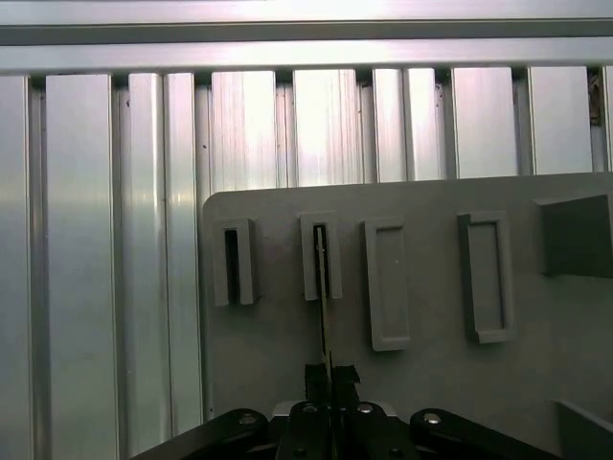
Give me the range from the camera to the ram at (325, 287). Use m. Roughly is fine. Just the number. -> 0.16
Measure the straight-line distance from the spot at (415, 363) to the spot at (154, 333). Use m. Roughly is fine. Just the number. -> 0.12
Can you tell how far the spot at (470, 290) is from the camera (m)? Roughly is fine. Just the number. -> 0.17
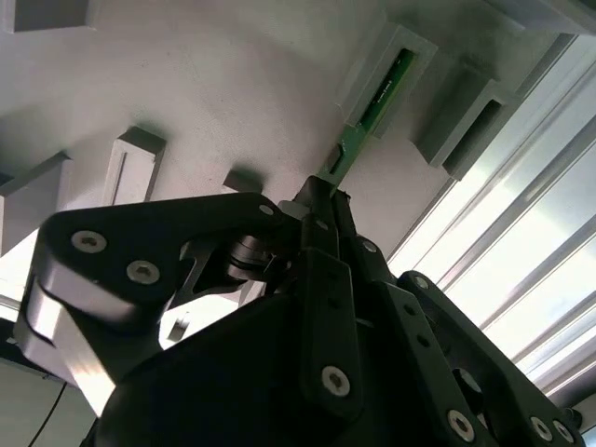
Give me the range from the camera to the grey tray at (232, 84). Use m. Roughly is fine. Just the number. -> 0.15
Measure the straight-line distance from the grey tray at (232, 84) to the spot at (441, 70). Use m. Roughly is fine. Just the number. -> 0.08
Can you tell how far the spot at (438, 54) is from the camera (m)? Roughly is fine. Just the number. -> 0.14
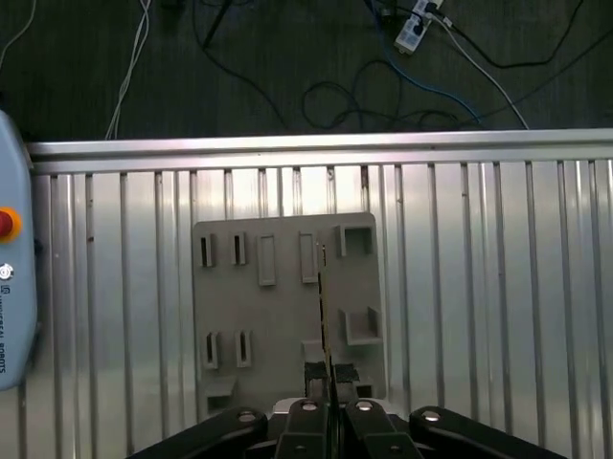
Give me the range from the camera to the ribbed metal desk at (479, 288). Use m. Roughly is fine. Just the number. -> 0.44
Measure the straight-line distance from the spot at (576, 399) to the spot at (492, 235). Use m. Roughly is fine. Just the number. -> 0.22
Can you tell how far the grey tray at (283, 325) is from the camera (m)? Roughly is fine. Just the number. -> 0.43
